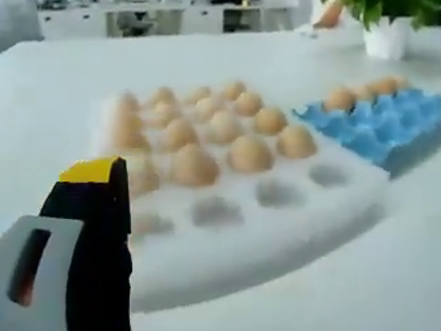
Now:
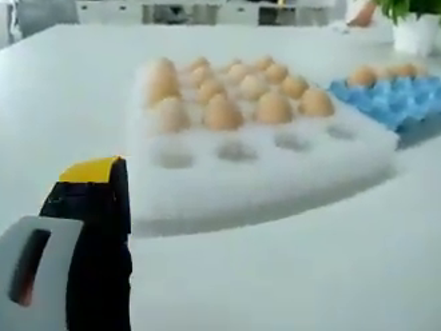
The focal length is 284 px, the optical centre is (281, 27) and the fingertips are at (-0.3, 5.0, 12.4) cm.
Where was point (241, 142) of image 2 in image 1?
[218, 202]
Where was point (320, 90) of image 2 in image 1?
[297, 120]
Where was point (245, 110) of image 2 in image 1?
[218, 156]
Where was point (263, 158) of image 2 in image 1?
[245, 220]
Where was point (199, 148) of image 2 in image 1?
[173, 215]
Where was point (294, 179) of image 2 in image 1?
[281, 238]
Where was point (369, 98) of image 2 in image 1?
[351, 125]
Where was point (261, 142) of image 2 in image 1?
[240, 199]
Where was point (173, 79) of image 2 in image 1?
[136, 119]
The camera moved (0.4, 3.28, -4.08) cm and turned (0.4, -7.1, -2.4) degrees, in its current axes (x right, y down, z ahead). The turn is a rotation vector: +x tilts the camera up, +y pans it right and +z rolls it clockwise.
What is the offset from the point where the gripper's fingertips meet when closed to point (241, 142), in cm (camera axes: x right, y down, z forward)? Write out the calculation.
Same point in image 1: (218, 202)
Lens distortion: too large to triangulate
Depth by eye ≈ 23.0 cm
Right of the camera ≈ -3.5 cm
Down from the camera ≈ 9.9 cm
From the fingertips = (right, down, depth) - fingertips = (-3.5, 9.9, 23.0) - (-0.3, 5.0, 12.4) = (-3.2, 4.9, 10.6) cm
Between the fingers? no
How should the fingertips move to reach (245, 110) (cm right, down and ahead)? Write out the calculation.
Same point in image 1: (218, 156)
Lens distortion: too large to triangulate
Depth by eye ≈ 29.0 cm
Right of the camera ≈ -3.9 cm
Down from the camera ≈ 8.8 cm
From the fingertips = (right, down, depth) - fingertips = (-3.9, 8.8, 29.0) - (-0.3, 5.0, 12.4) = (-3.6, 3.8, 16.6) cm
Between the fingers? no
